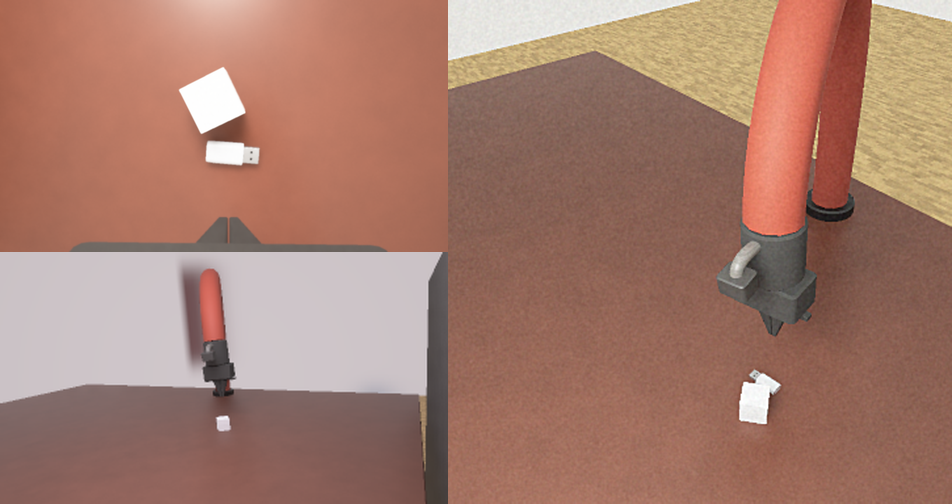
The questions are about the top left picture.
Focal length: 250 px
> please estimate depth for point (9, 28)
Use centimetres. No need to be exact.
19 cm
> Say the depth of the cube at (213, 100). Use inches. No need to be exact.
6 in
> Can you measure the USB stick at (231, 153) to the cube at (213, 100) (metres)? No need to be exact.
0.05 m
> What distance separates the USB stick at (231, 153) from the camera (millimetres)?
187 mm
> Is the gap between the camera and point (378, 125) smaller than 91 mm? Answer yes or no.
no
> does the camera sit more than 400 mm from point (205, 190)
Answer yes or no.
no
